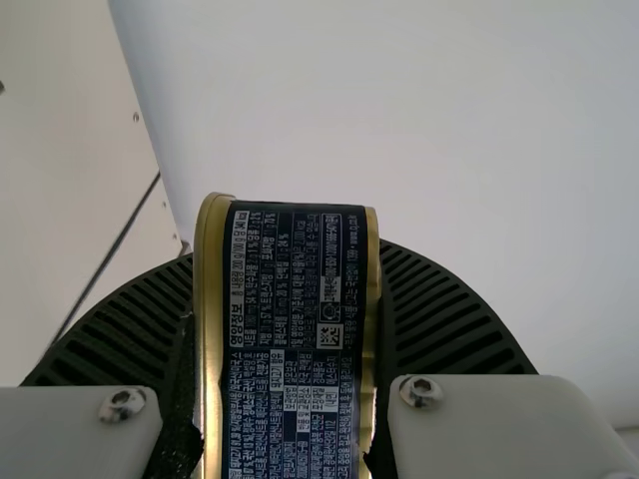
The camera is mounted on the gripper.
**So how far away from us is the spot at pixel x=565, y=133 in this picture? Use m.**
Approximately 0.622 metres.

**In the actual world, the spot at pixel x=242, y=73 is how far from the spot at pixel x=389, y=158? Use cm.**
Estimated: 28.5 centimetres.

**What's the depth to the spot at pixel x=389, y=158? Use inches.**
Approximately 27.1 inches.

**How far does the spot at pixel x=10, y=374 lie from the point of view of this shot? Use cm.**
Maybe 53.3 centimetres.

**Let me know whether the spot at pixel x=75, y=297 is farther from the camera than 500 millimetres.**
Yes.

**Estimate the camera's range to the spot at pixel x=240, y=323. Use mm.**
100 millimetres or so.

